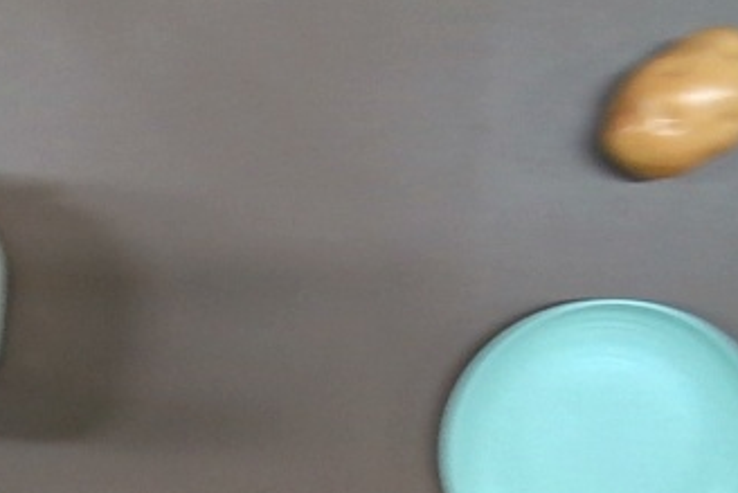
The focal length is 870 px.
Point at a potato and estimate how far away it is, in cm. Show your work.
Pixel: (691, 104)
Opposite edges: (661, 52), (714, 154)
Span in the image = √((714 − 661)² + (154 − 52)²) = 115 px
Real span ≈ 6.5 cm
Distance from the camera = focal length × real span / span in the image = 870 × 6.5 / 115 = 49.2 cm
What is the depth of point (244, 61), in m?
0.565
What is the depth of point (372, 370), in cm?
58.1
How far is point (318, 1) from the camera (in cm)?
55.0
